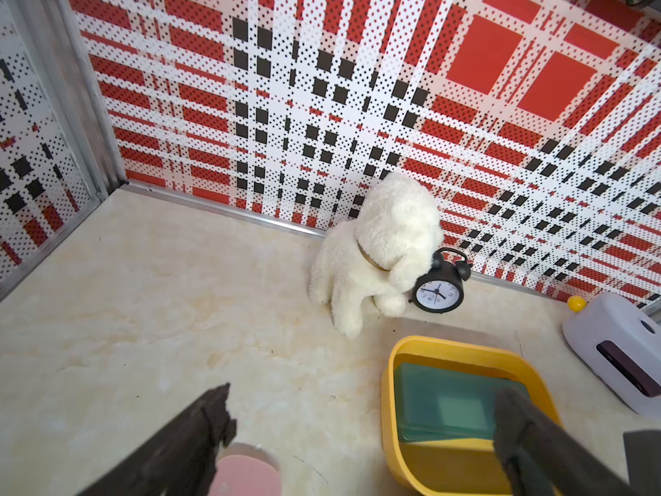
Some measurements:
### Left of the end effector or right of it, where's the alarm clock?
Right

### Give the horizontal offset in the image from the fingertips to the yellow tub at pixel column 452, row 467. No need to be exact.
12 cm right

### In gripper-forward terms, how far away is the yellow tub from the tips? No need to be exact.
13 cm

### wrist camera vertical offset from the gripper axis to the yellow tub
No need to be exact.
30 cm down

### Depth estimate for the alarm clock, please. No need to be exact.
48 cm

